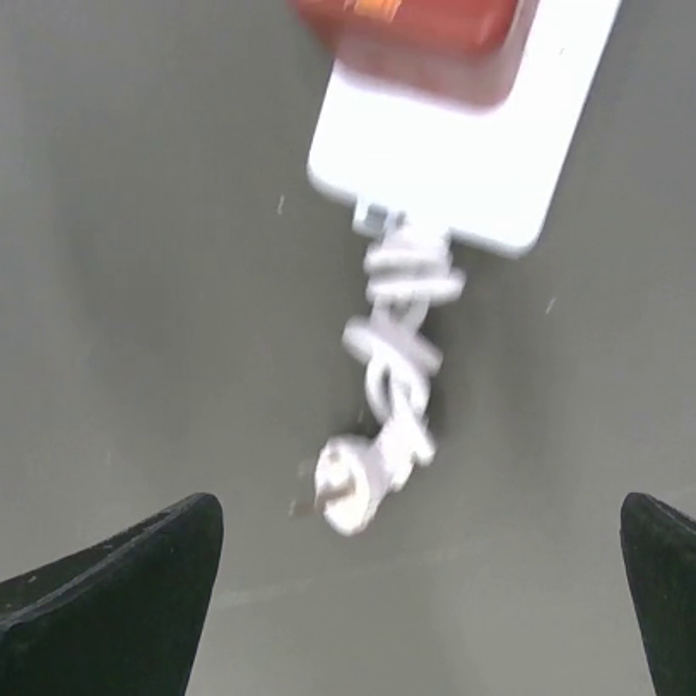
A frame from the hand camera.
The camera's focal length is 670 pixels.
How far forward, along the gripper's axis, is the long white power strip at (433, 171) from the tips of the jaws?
roughly 11.6 cm
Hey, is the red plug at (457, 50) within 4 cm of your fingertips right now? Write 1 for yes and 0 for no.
0
